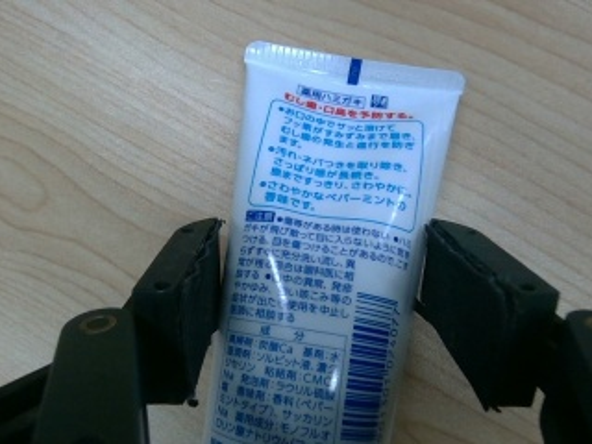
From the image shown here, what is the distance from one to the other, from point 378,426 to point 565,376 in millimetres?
35

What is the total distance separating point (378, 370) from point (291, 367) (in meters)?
0.019

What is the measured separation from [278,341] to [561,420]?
0.166 feet

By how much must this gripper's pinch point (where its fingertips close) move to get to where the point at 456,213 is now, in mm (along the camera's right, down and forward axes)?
(39, -9, 3)

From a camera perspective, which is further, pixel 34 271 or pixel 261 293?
pixel 34 271

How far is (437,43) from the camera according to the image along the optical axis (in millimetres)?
120

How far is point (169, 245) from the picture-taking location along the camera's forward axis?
0.082 metres

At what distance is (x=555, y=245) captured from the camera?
0.378 feet

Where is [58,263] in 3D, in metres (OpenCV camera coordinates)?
(-0.068, 0.012, 0.113)

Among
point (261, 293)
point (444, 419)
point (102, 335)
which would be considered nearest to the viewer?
point (102, 335)

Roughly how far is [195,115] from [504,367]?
99 millimetres

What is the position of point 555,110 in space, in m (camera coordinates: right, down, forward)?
(0.076, -0.033, 0.118)

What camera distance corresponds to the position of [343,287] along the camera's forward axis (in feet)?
0.263

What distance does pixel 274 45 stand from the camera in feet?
0.383

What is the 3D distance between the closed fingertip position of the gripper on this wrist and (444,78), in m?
0.058

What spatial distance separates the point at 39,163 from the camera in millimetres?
116

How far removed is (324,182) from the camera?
0.280ft

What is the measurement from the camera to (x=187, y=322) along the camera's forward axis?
0.227 feet

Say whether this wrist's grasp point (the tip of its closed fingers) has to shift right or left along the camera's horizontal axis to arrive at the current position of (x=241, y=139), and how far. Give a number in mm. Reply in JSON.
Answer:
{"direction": "left", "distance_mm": 20}

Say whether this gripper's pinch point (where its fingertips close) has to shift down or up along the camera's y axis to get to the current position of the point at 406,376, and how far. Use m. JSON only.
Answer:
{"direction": "down", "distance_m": 0.037}

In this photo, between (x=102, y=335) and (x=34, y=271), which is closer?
(x=102, y=335)

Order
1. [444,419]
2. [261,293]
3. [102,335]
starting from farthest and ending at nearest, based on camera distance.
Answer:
1. [444,419]
2. [261,293]
3. [102,335]

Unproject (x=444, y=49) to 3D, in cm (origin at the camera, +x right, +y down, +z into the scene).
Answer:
(4.4, -5.1, 12.0)

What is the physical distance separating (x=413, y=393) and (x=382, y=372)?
0.039 meters

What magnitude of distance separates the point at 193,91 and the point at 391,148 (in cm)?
6.3

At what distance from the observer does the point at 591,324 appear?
0.213 feet
